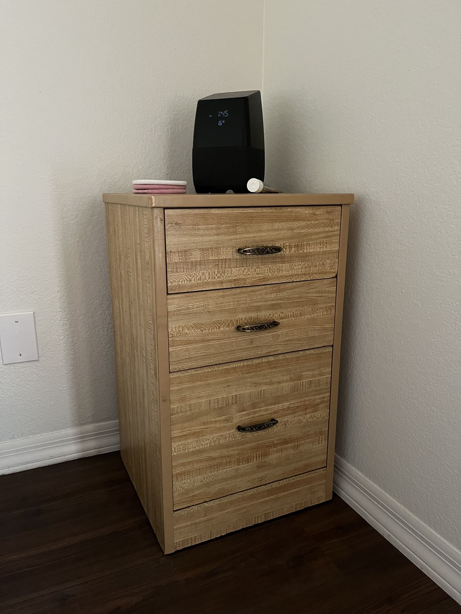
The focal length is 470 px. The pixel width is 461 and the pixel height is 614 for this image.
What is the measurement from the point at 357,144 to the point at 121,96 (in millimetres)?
644

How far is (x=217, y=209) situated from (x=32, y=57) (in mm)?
672

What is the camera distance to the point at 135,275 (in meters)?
1.02

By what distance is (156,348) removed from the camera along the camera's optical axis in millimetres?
928

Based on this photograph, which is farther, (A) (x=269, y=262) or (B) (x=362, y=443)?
(B) (x=362, y=443)

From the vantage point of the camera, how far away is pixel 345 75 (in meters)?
1.12

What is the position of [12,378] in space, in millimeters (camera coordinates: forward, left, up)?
(1309, 605, -199)

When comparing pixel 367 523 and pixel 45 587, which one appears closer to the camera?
pixel 45 587

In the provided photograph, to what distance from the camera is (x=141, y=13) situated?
1.26m

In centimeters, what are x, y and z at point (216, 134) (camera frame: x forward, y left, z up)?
(114, 3, 41)

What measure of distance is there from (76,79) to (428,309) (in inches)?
40.4

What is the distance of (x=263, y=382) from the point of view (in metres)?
1.06

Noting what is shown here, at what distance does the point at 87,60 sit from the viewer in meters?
1.22

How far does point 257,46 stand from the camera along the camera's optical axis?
56.3 inches

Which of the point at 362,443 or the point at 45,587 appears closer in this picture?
the point at 45,587

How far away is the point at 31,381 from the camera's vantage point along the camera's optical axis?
4.37 ft

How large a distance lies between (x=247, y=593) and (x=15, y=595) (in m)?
0.46

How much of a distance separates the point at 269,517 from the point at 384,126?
94cm

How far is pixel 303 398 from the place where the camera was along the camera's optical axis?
44.2 inches

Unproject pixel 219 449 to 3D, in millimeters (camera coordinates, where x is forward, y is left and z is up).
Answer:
(1042, 24, -314)

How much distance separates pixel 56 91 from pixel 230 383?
0.86 metres
